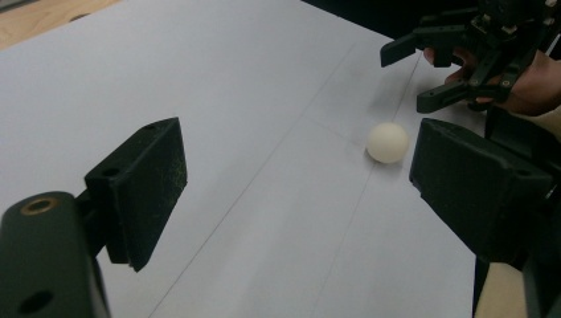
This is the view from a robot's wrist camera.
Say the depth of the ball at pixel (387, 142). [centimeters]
27.1 centimeters
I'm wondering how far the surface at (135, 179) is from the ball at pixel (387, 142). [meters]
0.243 meters
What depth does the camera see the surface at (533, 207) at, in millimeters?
69 millimeters
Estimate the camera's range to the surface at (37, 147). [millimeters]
238 millimeters
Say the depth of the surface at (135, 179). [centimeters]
7.1 centimeters
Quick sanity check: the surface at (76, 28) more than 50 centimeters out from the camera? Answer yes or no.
No
